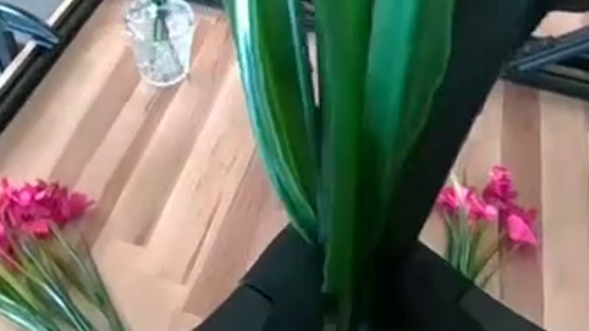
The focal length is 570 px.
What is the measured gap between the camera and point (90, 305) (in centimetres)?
47.2

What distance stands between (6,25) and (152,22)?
0.181m

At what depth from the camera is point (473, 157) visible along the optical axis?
60.9 centimetres

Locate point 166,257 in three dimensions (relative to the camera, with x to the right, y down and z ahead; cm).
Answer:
(-11.3, 8.1, 50.5)

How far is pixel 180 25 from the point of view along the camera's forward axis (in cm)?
58.7

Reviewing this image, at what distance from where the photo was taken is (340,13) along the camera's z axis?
0.078m

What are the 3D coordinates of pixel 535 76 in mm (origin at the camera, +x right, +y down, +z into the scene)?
(286, -106, 674)

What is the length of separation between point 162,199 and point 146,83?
153 mm

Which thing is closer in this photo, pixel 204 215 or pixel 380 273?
pixel 380 273

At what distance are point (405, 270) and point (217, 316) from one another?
2.8cm

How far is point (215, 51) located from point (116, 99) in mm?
129

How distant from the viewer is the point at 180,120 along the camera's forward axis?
59.7 centimetres

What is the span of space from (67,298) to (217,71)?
29.6 centimetres

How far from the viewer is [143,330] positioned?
46.6cm

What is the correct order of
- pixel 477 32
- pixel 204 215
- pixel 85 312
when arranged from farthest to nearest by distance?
pixel 204 215 > pixel 85 312 > pixel 477 32

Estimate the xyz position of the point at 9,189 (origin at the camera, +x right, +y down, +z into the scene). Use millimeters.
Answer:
(-250, 21, 497)

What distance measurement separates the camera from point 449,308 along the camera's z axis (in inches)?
2.70

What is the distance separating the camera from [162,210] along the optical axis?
1.746 feet

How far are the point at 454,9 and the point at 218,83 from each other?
22.41 inches

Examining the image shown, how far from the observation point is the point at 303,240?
9.1cm

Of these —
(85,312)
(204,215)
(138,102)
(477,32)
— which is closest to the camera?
(477,32)

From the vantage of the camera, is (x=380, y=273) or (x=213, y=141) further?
(x=213, y=141)
